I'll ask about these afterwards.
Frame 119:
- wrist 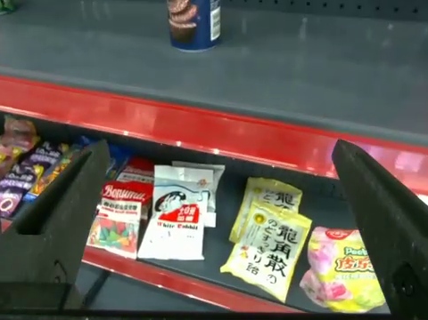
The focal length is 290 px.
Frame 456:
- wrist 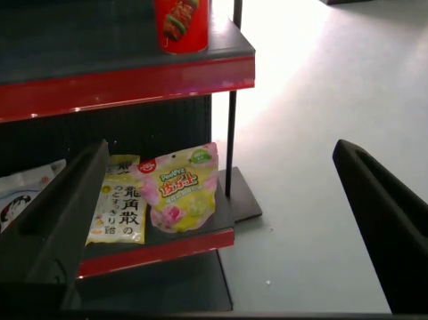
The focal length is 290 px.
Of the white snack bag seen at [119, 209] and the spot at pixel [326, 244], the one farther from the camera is the spot at pixel [326, 244].
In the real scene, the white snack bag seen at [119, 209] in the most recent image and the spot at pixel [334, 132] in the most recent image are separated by 148.0 cm, point to point.
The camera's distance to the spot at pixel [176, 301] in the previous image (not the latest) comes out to 90.2 cm.
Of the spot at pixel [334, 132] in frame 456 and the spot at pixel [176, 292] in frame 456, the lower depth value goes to the spot at pixel [176, 292] in frame 456.
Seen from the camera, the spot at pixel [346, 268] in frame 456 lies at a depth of 123.4 cm.
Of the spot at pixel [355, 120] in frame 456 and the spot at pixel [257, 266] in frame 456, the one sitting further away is the spot at pixel [355, 120] in frame 456.
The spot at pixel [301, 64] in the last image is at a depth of 225.5 cm.
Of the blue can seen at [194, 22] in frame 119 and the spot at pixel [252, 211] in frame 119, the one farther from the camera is the spot at pixel [252, 211] in frame 119.
